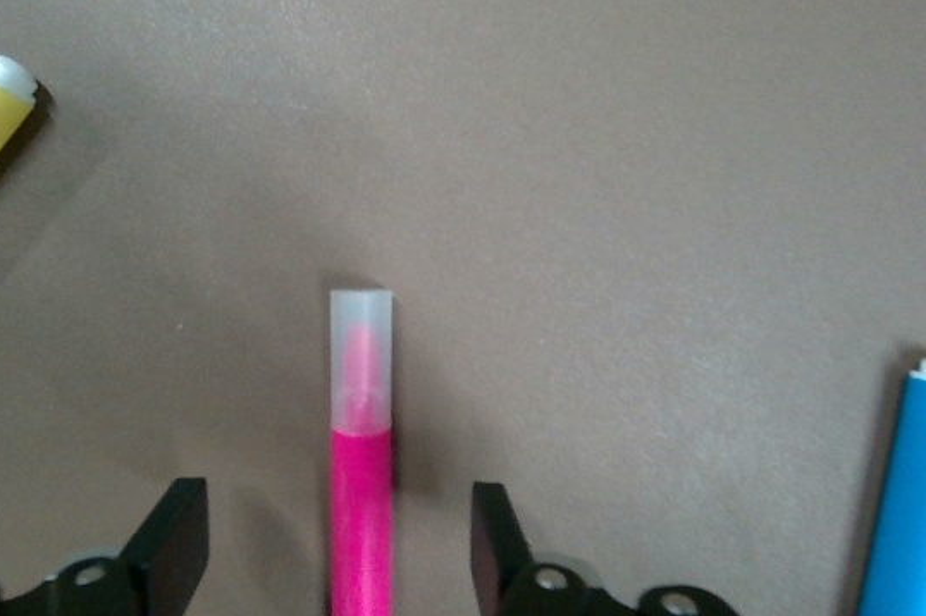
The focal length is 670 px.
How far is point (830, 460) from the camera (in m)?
0.164
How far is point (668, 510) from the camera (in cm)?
16.7
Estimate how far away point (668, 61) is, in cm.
16.2
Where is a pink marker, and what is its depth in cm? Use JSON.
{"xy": [360, 535], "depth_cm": 16.3}
